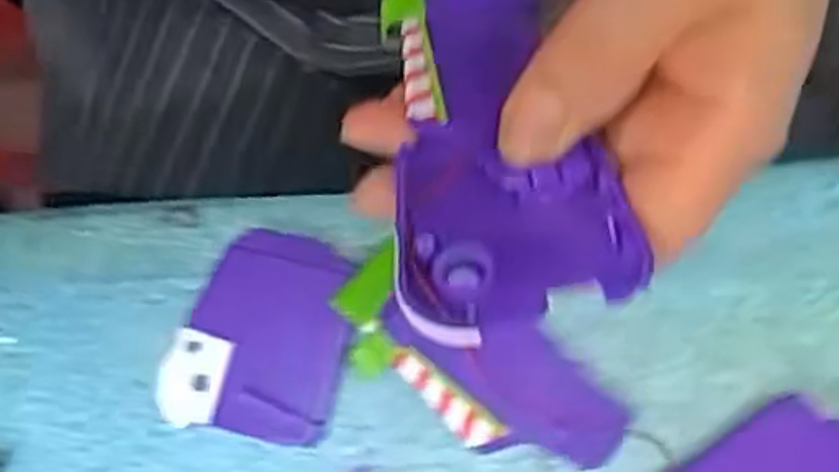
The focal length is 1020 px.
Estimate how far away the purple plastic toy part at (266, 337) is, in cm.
31.4
